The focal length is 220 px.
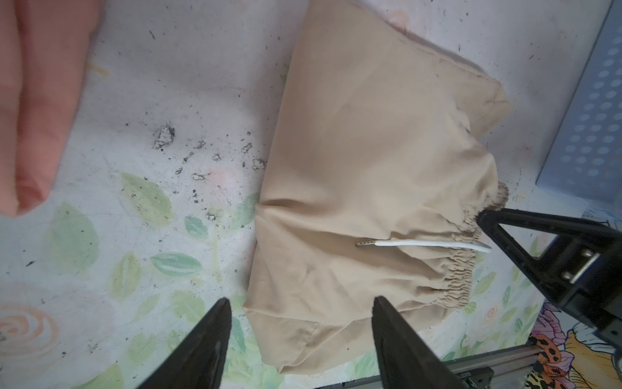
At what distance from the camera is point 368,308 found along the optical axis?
0.204m

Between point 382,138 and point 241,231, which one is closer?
point 382,138

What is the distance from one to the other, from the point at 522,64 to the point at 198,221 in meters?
0.414

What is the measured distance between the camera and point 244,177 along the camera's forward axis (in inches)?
7.18

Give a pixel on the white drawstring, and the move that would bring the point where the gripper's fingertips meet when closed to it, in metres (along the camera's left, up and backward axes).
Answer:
(420, 243), offset (-0.114, 0.001, -0.115)

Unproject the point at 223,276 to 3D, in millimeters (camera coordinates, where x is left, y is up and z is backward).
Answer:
(71, -74, -195)

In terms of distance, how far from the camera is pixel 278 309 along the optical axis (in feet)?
0.600

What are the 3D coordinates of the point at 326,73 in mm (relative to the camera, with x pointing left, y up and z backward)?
(-16, 72, -148)

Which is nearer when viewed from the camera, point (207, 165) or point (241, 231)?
point (207, 165)

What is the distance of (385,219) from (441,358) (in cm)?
35.1

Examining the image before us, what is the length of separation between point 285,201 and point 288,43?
0.116m

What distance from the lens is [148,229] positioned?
16.6 cm

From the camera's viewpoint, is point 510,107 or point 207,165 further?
point 510,107

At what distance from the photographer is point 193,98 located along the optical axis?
0.157 metres

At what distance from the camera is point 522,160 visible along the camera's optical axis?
32.4 centimetres

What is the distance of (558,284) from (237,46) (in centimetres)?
30.3

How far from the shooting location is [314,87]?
15.0 centimetres

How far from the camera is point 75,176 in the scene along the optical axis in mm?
143
